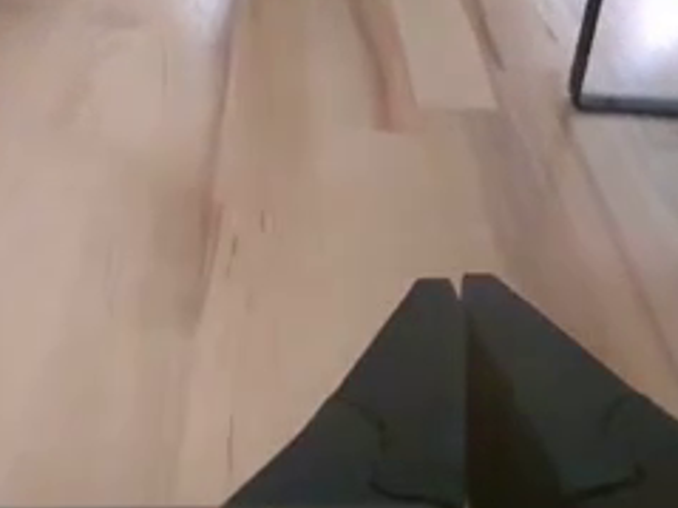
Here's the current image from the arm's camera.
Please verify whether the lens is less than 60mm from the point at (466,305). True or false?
false
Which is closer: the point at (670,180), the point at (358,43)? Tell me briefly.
Pretty sure it's the point at (670,180).
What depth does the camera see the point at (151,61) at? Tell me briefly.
Looks like 465mm.
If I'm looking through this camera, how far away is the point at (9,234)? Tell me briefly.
Looks like 345mm.
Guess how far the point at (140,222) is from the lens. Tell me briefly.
The depth is 358mm.
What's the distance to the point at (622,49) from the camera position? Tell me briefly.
The camera is 523mm from the point at (622,49).
